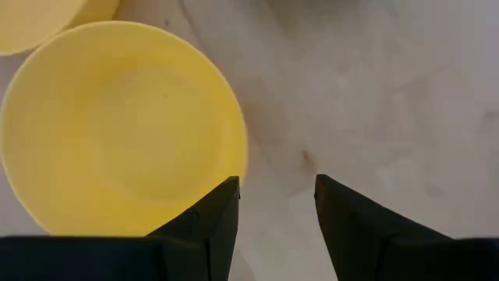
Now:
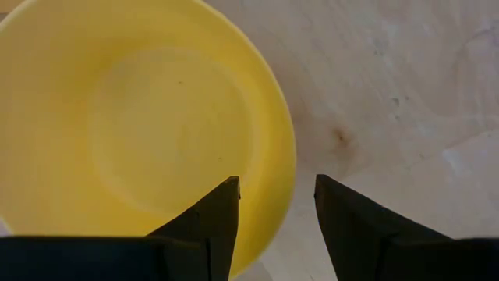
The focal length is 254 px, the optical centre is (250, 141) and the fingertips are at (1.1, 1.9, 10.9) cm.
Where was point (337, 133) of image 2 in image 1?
[304, 154]
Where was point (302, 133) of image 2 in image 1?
[278, 153]
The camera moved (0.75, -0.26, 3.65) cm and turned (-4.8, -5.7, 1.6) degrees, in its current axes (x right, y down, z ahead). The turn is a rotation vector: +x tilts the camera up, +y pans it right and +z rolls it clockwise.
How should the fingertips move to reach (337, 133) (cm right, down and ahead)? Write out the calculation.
In image 1: (304, 154)
Lens distortion: small
Without the rotation = (304, 154) rotated by (4.8, 5.7, -1.6) degrees = (331, 131)
Disparity in x = 331 - 337 = -6 px, too small to triangulate
Estimated depth ≈ 12.6 cm
Right of the camera = (x - centre x) × depth / focal length = (337 - 250) × 12.6 / 254 = 4.3 cm
Down from the camera = (y - centre y) × depth / focal length = (133 - 141) × 12.6 / 254 = -0.4 cm
Offset = (right, down, depth) - fingertips = (4.3, -0.4, 12.6) - (1.1, 1.9, 10.9) = (3.2, -2.3, 1.7) cm
Between the fingers? no
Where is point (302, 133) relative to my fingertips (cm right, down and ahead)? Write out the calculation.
In image 1: (278, 153)
Lens distortion: small
Without the rotation = (278, 153) rotated by (4.8, 5.7, -1.6) degrees = (304, 131)
Disparity in x = 304 - 302 = 2 px, too small to triangulate
Estimated depth ≈ 12.8 cm
Right of the camera = (x - centre x) × depth / focal length = (302 - 250) × 12.8 / 254 = 2.6 cm
Down from the camera = (y - centre y) × depth / focal length = (133 - 141) × 12.8 / 254 = -0.4 cm
Offset = (right, down, depth) - fingertips = (2.6, -0.4, 12.8) - (1.1, 1.9, 10.9) = (1.5, -2.3, 1.9) cm
Between the fingers? no
